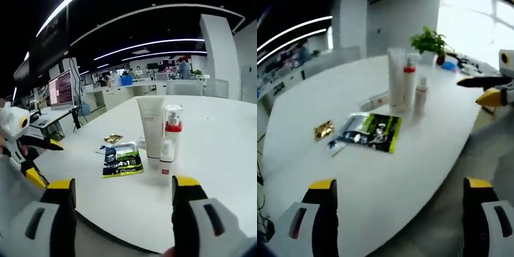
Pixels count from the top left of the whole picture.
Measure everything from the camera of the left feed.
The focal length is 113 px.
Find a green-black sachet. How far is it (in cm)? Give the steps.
Position in the image: (122, 159)
Opposite edges: (104, 162), (140, 157)
Size in pixels = √((140 − 104)² + (162 − 157)²) = 36 px
Actual size ≈ 11.6 cm
Depth = focal length × actual size / size in pixels = 113 × 11.6 / 36 = 36.4 cm
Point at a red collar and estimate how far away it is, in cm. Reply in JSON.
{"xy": [173, 128], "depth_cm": 21.4}
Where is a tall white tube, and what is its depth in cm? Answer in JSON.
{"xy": [151, 127], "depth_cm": 24.8}
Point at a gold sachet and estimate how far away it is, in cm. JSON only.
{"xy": [112, 138], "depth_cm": 47.9}
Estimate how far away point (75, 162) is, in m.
0.374
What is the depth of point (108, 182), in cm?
27.2
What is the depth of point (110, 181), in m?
0.275
